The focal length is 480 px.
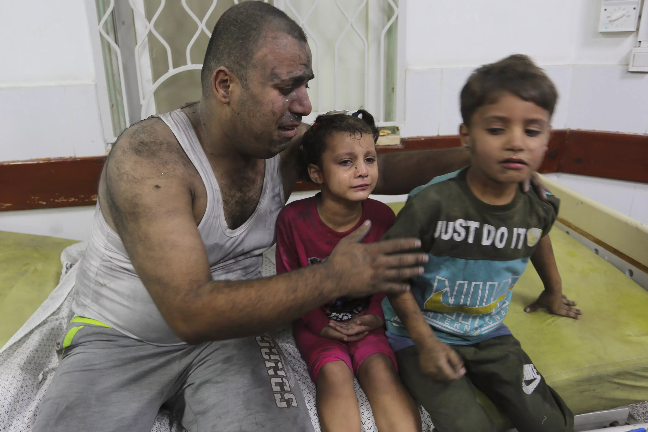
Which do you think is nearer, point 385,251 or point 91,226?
point 385,251

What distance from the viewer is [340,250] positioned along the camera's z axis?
40.4 inches

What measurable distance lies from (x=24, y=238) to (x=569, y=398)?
78.9 inches

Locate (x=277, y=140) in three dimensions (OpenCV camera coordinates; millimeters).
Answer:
(-114, -184, 1159)

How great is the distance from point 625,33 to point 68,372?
248cm

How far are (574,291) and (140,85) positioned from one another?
5.95 ft

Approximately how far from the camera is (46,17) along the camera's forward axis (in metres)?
1.81

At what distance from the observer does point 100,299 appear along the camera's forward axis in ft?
4.15

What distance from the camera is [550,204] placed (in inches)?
48.0

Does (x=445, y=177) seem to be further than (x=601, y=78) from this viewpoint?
No

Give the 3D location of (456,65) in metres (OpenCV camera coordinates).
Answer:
(0.60, -0.68, 2.18)

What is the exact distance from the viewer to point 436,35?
2131 millimetres

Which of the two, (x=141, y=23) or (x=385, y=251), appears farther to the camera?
(x=141, y=23)

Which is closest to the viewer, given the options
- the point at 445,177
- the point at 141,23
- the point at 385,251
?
the point at 385,251

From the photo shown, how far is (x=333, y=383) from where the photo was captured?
1194 mm

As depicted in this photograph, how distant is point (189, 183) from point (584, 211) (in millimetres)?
1509

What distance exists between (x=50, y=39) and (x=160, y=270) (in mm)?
1402

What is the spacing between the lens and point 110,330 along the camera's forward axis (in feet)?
4.09

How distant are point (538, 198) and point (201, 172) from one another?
835 mm

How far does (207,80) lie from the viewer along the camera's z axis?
1189 mm

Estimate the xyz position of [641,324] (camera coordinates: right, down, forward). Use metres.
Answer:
(0.92, 0.31, 1.45)

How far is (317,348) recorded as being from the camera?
128 cm

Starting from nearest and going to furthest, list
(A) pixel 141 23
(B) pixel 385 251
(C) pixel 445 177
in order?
(B) pixel 385 251 < (C) pixel 445 177 < (A) pixel 141 23
